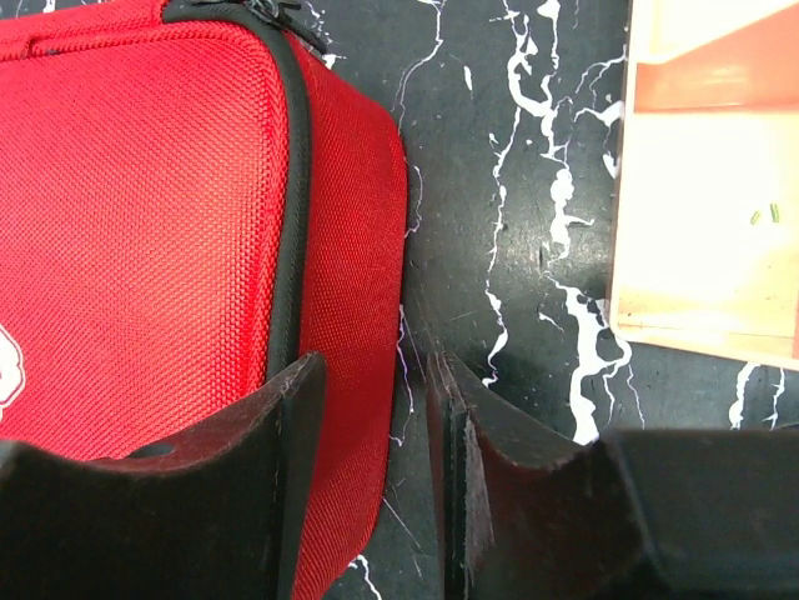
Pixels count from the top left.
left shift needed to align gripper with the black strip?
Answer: Yes.
